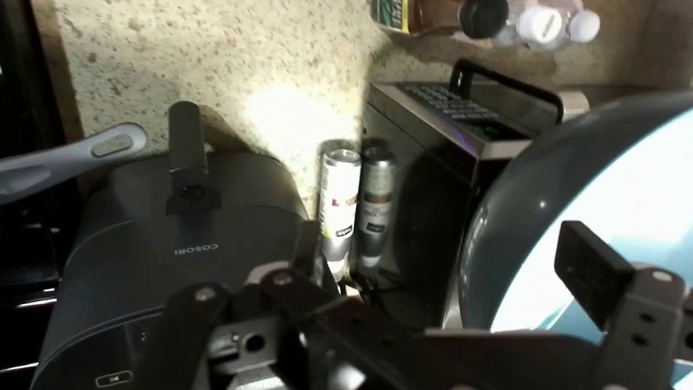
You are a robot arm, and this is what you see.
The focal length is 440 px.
Q: What depth does the camera see point 225,177 at?
A: Approx. 0.495 m.
Q: Range to point 635,388?
A: Approx. 0.070 m.
Q: Camera-to-point 144,124 range?
A: Approx. 0.529 m.
